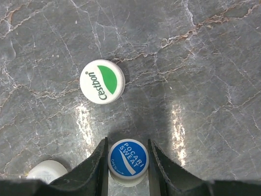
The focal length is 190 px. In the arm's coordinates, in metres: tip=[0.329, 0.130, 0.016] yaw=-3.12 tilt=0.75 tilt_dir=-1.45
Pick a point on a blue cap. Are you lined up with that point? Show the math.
Blue cap: at (128, 158)
Going straight down, the gripper lands at: (130, 144)
Gap right in the picture ~ 0.001 m
Gap up in the picture ~ -0.002 m
Picture right, in the arm's axes = (cos(yaw), sin(yaw)) = (cos(-3.12), sin(-3.12)) = (-1.000, -0.022)
Picture up, in the arm's axes = (-sin(yaw), cos(yaw)) = (0.022, -1.000)
Move = gap right * picture right + gap up * picture up = 0.001 * (-1.000, -0.022) + (-0.002) * (0.022, -1.000) = (-0.001, 0.002) m
New position = tip + move = (0.329, 0.130) + (-0.001, 0.002) = (0.328, 0.132) m
Distance to move = sqrt((-0.001)**2 + 0.002**2) = 0.002 m
Lined up (within 0.02 m)? 0.002 < 0.02, so yes
